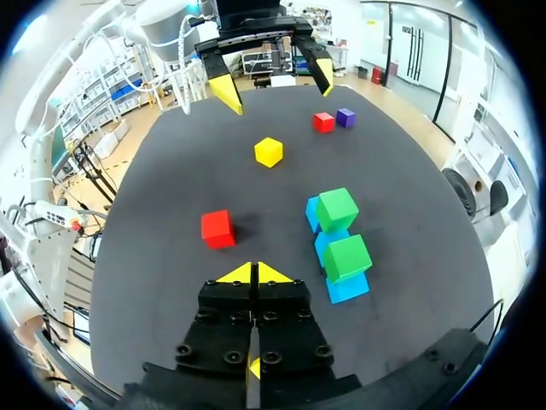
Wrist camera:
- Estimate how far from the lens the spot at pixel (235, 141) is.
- Close to 0.33 metres.
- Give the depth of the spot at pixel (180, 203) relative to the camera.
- It's roughly 0.25 metres from the lens.
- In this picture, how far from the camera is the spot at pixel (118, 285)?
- That's 0.17 metres.
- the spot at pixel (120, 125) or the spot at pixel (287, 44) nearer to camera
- the spot at pixel (120, 125)
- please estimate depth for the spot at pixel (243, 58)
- I'd estimate 2.73 metres.
